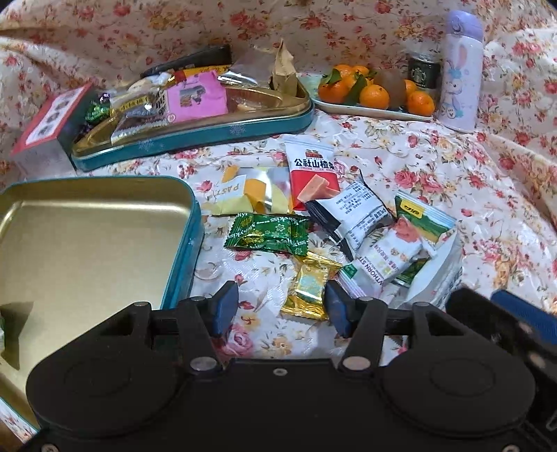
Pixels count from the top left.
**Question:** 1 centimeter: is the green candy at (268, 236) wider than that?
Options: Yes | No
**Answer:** Yes

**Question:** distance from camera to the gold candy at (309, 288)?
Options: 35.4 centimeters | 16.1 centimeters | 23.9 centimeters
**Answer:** 16.1 centimeters

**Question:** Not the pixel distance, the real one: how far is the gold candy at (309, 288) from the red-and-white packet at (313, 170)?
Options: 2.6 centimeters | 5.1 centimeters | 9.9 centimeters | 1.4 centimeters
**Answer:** 9.9 centimeters

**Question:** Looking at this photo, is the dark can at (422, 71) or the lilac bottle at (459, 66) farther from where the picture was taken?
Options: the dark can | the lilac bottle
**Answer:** the dark can

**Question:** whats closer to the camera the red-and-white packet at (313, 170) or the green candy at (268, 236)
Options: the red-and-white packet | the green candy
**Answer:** the green candy

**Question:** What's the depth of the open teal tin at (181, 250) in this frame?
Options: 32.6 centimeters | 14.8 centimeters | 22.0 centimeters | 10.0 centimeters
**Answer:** 14.8 centimeters

